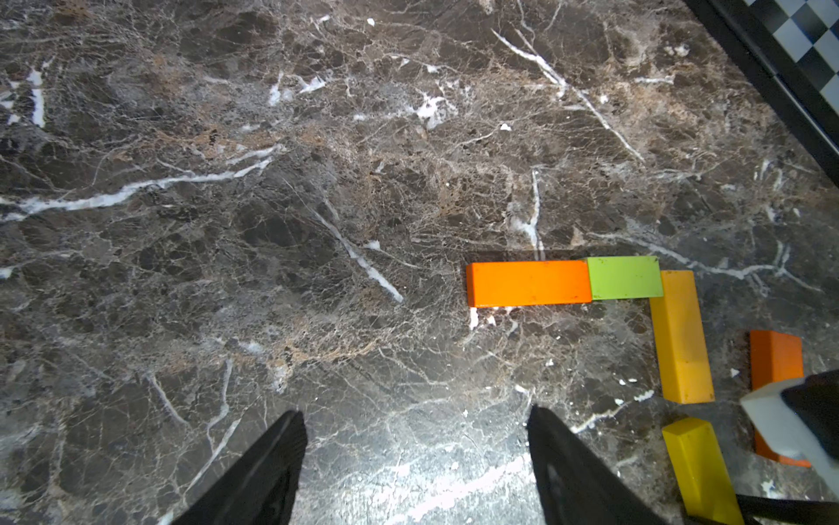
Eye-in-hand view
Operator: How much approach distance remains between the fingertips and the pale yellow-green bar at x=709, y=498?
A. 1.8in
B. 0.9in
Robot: A
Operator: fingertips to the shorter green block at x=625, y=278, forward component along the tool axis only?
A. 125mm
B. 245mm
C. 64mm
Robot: A
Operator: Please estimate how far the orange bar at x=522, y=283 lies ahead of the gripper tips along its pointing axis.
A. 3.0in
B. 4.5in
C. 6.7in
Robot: B
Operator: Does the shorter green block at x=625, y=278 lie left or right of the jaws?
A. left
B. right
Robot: B
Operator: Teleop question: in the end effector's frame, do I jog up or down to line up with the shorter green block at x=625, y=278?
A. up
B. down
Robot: B
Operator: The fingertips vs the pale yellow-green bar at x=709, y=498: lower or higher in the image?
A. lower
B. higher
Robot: B
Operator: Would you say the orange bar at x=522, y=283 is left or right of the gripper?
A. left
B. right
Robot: B
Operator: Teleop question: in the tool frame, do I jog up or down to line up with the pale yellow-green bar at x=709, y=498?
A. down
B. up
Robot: A
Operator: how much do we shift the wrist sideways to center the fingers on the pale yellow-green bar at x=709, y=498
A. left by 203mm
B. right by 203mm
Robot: B
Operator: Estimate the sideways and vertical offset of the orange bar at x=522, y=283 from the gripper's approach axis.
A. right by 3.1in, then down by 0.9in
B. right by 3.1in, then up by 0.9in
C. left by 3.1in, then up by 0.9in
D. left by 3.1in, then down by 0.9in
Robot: A
